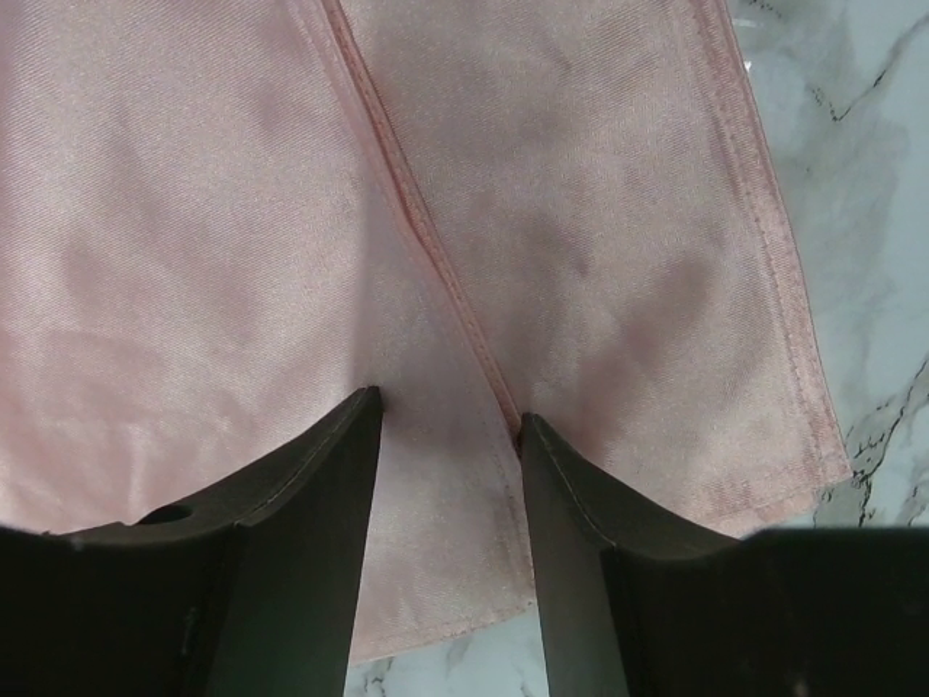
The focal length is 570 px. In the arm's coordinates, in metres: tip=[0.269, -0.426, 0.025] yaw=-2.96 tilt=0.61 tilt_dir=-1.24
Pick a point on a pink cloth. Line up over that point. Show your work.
Pink cloth: at (485, 209)
Going straight down, the gripper lands at: (446, 419)
Error right in the image ≈ 0.010 m
Error up in the image ≈ 0.055 m
Image right, in the arm's axes = (cos(yaw), sin(yaw)) = (cos(-2.96), sin(-2.96)) = (-0.984, -0.181)
Image up, in the arm's axes = (-sin(yaw), cos(yaw)) = (0.181, -0.984)
Move = error right × image right + error up × image up = 0.010 × (-0.984, -0.181) + 0.055 × (0.181, -0.984) = (0.000, -0.056) m
Target = tip + move = (0.269, -0.426) + (0.000, -0.056) = (0.269, -0.482) m
Distance to move = √(0.000² + (-0.056)²) = 0.056 m
Already lined up (within 0.02 m)? 0.056 ≥ 0.02, so no
